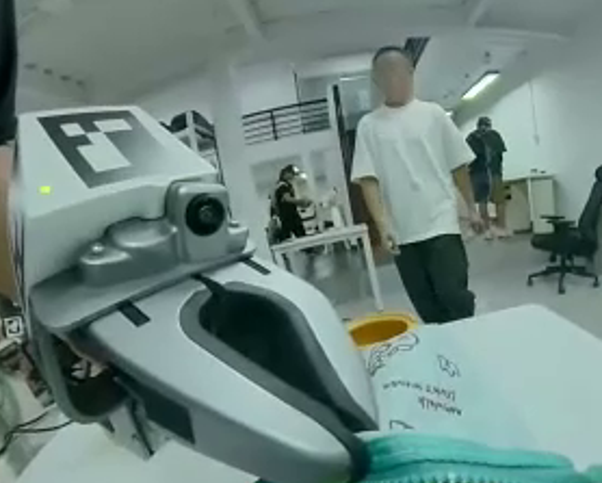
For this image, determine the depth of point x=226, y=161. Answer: 363.8 centimeters
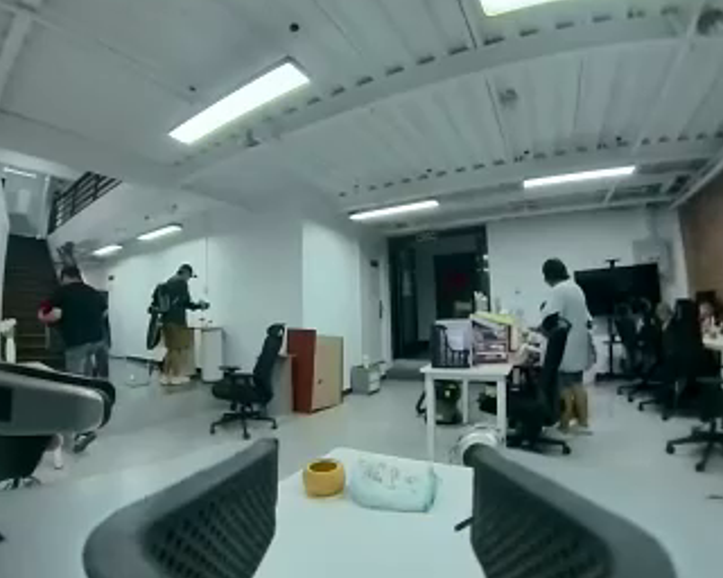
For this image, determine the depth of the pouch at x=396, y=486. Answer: 66.8 centimeters
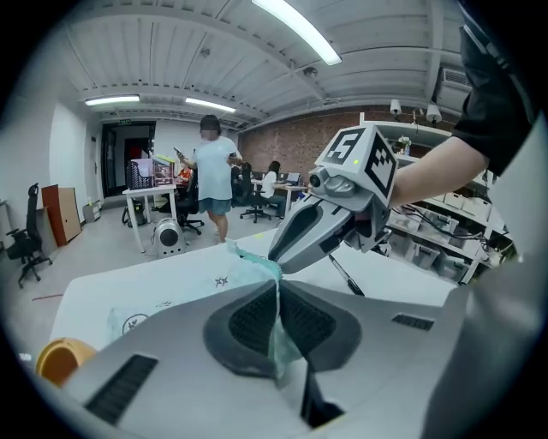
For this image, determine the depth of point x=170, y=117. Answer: 260.2 centimeters
